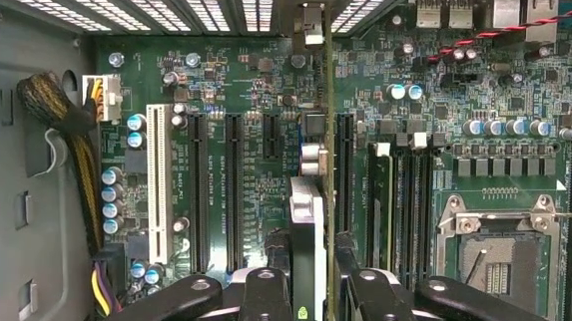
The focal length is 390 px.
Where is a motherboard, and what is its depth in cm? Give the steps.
Position in the image: (456, 143)
Edges: (101, 147), (570, 168)
Size in the image = √((570 - 101)² + (168 - 147)²) = 469 px
Real size ≈ 27.4 cm
Depth = focal length × real size / size in the image = 390 × 27.4 / 469 = 22.8 cm
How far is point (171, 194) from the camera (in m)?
0.22
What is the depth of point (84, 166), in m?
0.20
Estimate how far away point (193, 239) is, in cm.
22.1
